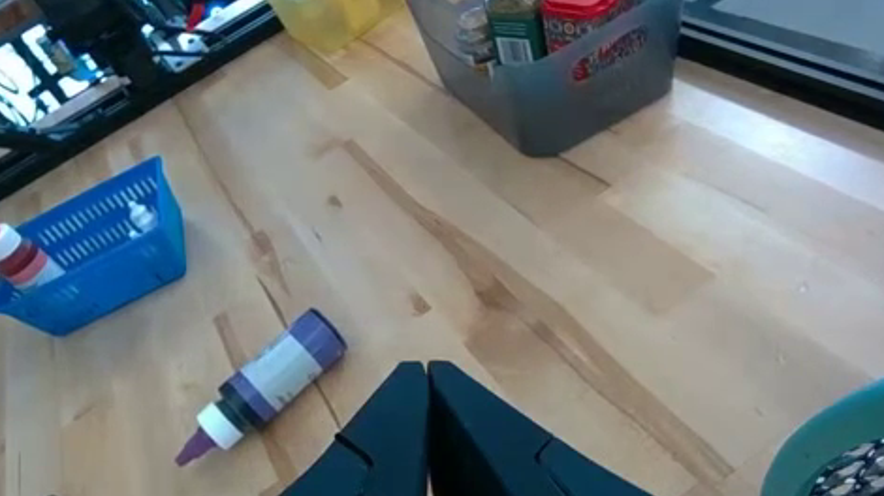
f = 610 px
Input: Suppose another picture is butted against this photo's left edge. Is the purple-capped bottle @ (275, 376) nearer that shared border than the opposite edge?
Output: yes
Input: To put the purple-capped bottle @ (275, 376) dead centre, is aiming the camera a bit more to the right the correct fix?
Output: no
